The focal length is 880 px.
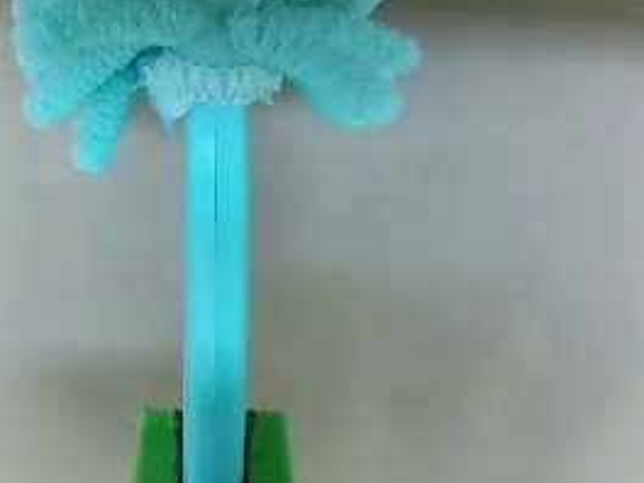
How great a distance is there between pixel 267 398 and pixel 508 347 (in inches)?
2.46

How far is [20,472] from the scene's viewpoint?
21.8 centimetres

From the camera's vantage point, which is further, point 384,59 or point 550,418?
point 550,418

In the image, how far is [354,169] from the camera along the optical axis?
213mm

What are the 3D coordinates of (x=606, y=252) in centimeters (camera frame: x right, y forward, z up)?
(7.4, 22.0, -0.3)

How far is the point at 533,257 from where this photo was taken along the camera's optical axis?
0.219 metres

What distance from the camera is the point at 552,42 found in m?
0.212

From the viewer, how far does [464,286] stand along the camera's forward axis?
0.219 m

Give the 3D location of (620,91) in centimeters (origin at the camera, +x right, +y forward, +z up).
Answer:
(7.7, 21.5, 3.7)

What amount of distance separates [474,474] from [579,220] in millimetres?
70

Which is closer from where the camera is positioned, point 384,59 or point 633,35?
point 384,59

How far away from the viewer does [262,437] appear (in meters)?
0.134

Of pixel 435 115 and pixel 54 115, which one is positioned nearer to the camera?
pixel 54 115

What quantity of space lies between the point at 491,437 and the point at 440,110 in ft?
0.278

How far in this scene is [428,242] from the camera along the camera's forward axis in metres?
0.217

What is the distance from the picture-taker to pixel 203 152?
4.91 inches

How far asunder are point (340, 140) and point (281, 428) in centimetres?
9.3

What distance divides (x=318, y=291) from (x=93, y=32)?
111mm

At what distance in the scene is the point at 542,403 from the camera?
225mm

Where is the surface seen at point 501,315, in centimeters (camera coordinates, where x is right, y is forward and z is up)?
(4.6, 22.1, -1.9)

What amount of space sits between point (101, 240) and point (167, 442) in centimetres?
9.1
